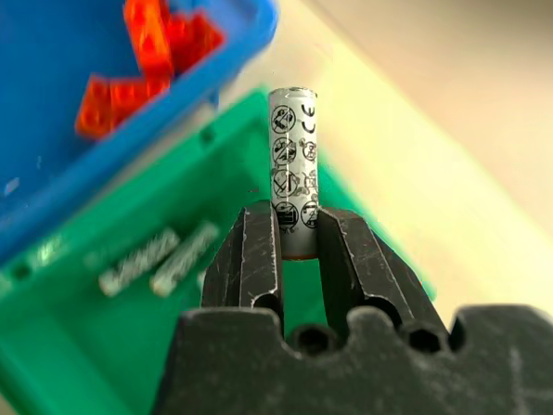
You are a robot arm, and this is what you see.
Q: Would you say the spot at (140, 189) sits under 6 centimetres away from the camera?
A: No
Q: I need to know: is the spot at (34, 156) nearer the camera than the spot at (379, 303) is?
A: No
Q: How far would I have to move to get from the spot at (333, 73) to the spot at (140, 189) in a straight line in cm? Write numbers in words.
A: Sixteen centimetres
